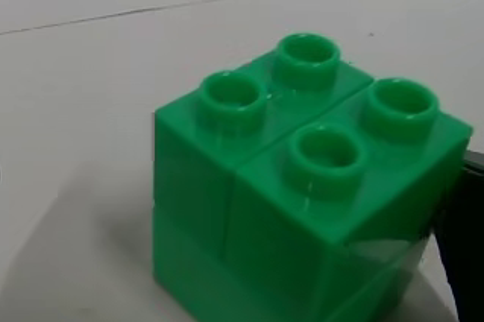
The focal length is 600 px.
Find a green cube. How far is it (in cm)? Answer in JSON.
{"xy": [307, 204], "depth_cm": 6.9}
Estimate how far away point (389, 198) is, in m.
0.069
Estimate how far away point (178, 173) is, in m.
0.082
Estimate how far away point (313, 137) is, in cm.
7.4
